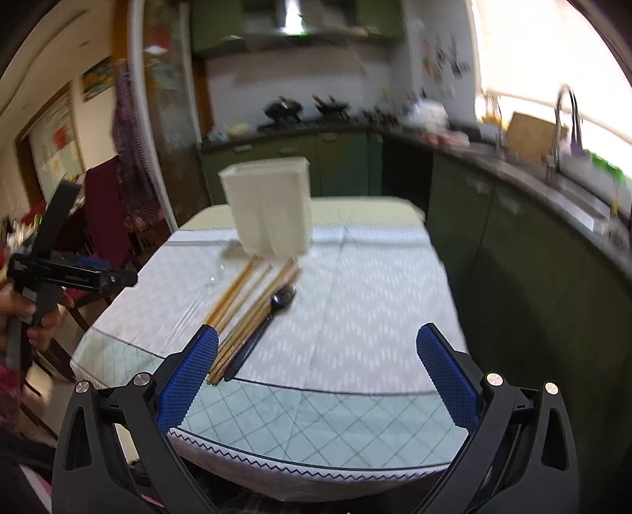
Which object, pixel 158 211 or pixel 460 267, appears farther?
pixel 158 211

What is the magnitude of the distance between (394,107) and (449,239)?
5.529 feet

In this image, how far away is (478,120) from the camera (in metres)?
1.093

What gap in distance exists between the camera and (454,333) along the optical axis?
10.54 inches

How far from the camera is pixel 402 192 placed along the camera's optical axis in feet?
4.440

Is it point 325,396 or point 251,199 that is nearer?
point 325,396

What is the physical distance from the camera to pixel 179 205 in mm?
1240

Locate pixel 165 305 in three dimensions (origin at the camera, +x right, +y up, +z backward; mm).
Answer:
(-254, -75, -357)

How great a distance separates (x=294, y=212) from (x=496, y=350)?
881mm

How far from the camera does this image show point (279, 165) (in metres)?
0.399

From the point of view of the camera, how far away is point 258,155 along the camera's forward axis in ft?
5.462

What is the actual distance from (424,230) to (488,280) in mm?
503

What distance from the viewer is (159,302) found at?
1.190 ft

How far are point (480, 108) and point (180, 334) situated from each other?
5.939 feet

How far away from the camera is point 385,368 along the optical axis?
0.812 feet

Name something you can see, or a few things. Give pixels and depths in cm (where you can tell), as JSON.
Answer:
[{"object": "sink", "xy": [568, 189]}, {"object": "chopsticks", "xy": [245, 312], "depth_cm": 33.6}]

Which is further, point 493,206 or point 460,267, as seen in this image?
point 460,267

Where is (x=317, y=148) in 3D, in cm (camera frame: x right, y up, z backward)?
(2.9, 85.2, -169.5)
